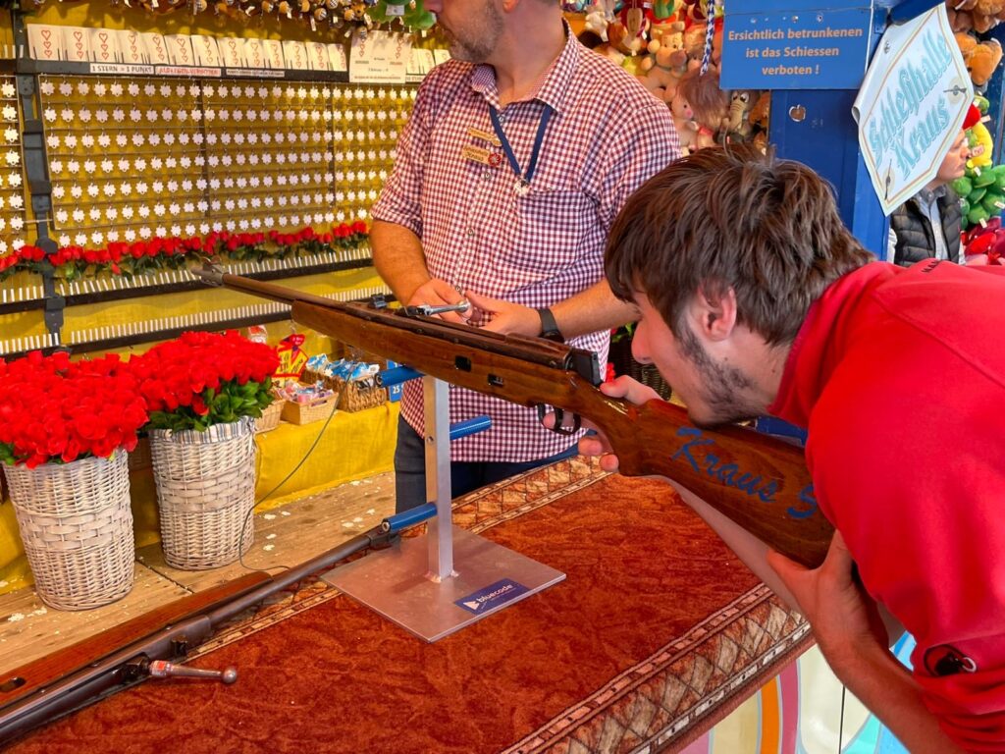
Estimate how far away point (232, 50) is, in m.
3.398
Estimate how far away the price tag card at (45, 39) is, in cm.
299.8
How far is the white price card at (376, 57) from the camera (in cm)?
384.6
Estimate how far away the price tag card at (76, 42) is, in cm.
305.5
